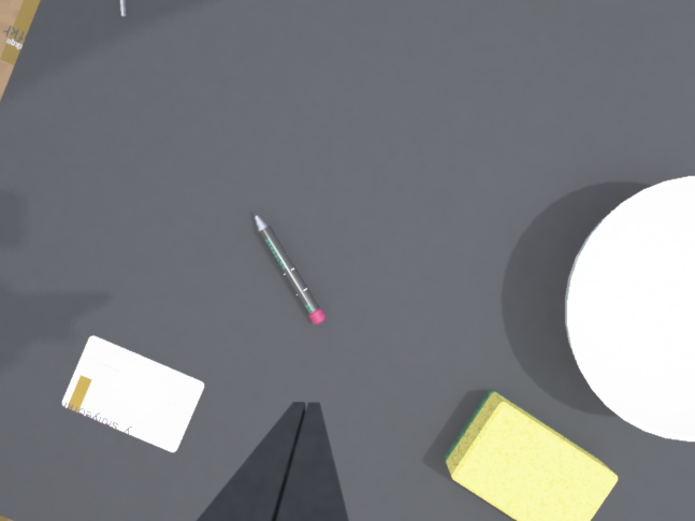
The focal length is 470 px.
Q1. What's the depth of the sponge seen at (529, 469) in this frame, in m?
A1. 0.306 meters.

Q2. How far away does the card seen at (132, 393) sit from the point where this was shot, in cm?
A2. 33.5 centimeters.

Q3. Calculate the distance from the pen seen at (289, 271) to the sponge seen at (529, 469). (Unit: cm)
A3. 20.3 centimeters.

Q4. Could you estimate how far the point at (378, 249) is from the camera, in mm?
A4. 328 millimeters.

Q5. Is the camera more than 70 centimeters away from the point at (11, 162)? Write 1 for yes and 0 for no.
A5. 0

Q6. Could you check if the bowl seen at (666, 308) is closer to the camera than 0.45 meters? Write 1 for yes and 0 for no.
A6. 1

